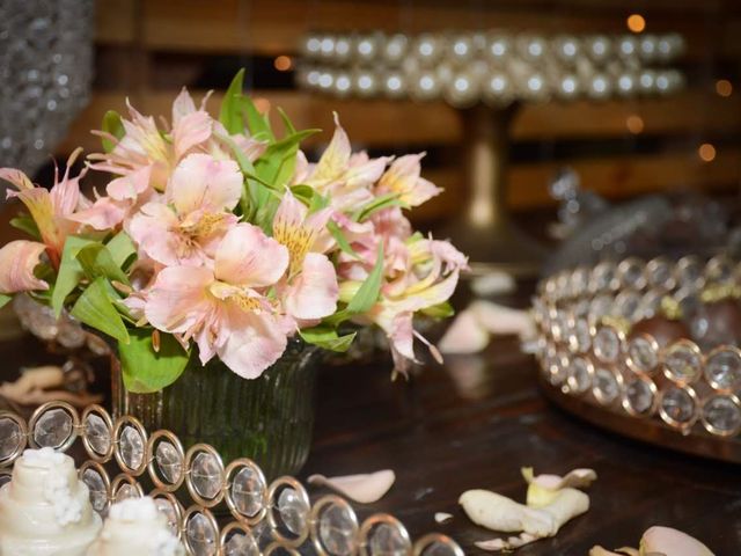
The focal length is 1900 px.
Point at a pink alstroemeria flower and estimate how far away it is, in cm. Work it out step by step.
Pixel: (227, 302)
Endpoints: (181, 338), (287, 255)
Size in the image = √((287 - 181)² + (338 - 255)²) = 135 px
Real size ≈ 5.9 cm
Distance from the camera = focal length × real size / size in the image = 1900 × 5.9 / 135 = 83.0 cm
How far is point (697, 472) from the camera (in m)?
0.998
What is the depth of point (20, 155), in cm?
118.9
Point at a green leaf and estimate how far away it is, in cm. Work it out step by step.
Pixel: (68, 271)
Endpoints: (57, 317), (78, 236)
Size in the image = √((78 - 57)² + (317 - 236)²) = 84 px
Real size ≈ 3.7 cm
Distance from the camera = focal length × real size / size in the image = 1900 × 3.7 / 84 = 83.7 cm
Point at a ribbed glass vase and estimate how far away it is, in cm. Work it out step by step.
Pixel: (235, 408)
Endpoints: (115, 403), (312, 412)
Size in the image = √((312 - 115)² + (412 - 403)²) = 197 px
Real size ≈ 9.3 cm
Distance from the camera = focal length × real size / size in the image = 1900 × 9.3 / 197 = 89.7 cm
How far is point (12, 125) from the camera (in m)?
1.172
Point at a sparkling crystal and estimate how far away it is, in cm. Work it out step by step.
Pixel: (248, 491)
Endpoints: (246, 467), (249, 516)
Size in the image = √((249 - 246)² + (516 - 467)²) = 49 px
Real size ≈ 2.0 cm
Distance from the camera = focal length × real size / size in the image = 1900 × 2.0 / 49 = 77.6 cm
